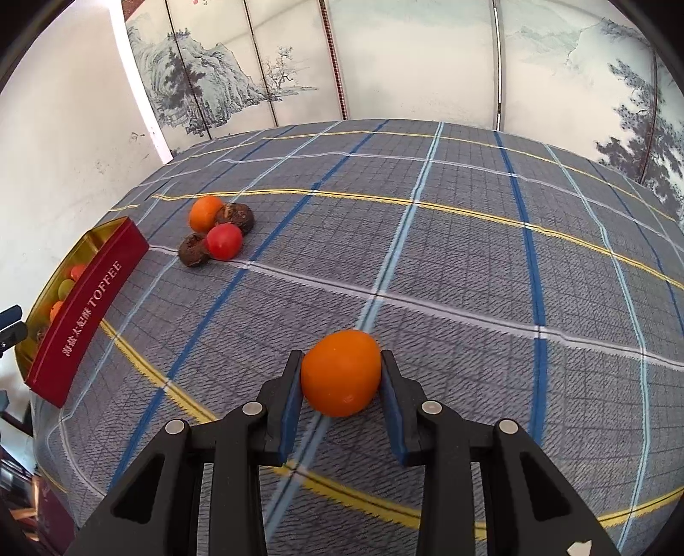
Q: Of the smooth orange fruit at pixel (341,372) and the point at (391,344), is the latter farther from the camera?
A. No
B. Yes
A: B. Yes
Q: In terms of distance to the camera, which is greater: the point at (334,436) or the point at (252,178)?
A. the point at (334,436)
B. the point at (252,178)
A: B. the point at (252,178)
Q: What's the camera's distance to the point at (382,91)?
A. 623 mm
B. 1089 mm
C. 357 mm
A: A. 623 mm
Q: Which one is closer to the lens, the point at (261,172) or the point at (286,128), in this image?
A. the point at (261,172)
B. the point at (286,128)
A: A. the point at (261,172)
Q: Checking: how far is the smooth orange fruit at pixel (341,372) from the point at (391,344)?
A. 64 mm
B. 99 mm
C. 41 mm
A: C. 41 mm
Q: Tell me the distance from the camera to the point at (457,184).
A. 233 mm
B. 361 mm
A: A. 233 mm
